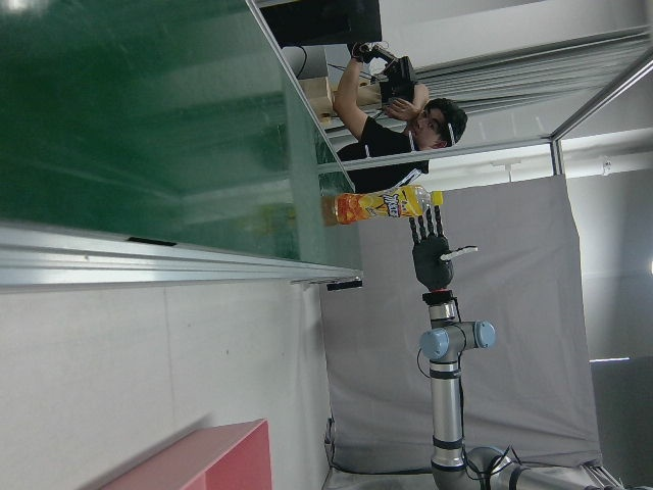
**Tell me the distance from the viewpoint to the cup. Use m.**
I'd need a view that shows the cup, and this one doesn't.

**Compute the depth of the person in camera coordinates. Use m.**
1.99 m

